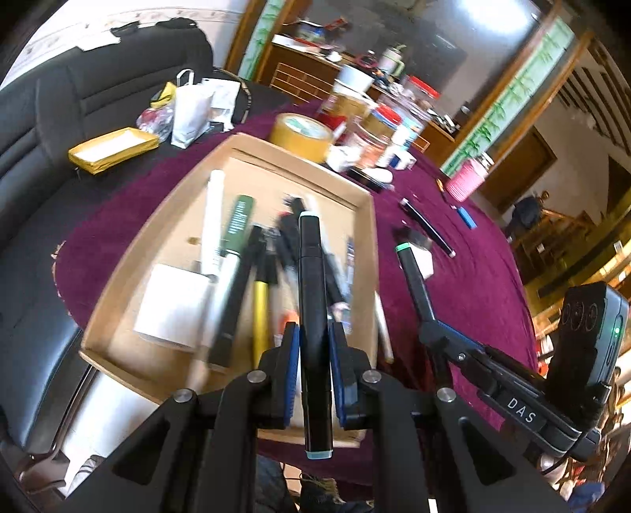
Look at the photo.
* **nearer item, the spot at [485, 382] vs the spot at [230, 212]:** The spot at [485, 382]
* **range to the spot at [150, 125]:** 26.4 inches
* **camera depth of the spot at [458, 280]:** 15.5 inches
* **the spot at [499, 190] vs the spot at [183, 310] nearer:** The spot at [183, 310]
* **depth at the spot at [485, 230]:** 25.7 inches
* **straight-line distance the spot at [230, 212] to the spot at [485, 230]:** 30.4 inches
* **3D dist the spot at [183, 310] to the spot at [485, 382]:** 7.9 inches
